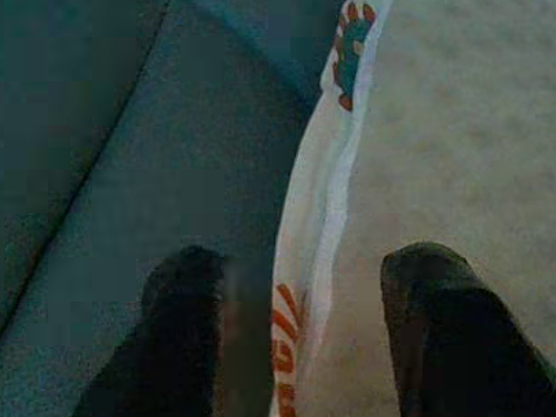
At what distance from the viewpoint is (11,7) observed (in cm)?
19.1

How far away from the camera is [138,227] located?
0.18m

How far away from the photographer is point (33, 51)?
0.19m

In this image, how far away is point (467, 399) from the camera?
64 mm

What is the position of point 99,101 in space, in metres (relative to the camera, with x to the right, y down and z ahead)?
(-0.061, -0.037, 0.191)

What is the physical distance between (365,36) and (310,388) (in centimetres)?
14.3

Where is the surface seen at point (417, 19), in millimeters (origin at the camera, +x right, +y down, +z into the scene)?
(48, -65, 194)

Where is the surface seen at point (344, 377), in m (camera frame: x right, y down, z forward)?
(0.015, 0.038, 0.123)

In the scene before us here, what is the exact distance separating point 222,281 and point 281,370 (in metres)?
0.05

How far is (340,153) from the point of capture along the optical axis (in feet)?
0.54

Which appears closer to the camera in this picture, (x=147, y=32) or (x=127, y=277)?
(x=127, y=277)

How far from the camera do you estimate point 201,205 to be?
0.19m

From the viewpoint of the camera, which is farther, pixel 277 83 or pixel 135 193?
pixel 277 83

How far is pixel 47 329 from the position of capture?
15.1cm

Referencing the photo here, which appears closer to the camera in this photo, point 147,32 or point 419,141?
point 419,141

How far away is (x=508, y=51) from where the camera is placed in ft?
0.68

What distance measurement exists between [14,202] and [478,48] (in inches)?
6.39

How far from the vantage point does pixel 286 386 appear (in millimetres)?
123

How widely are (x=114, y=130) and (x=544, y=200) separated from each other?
0.14m

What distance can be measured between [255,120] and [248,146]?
1.5 centimetres

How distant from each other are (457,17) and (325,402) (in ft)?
0.49
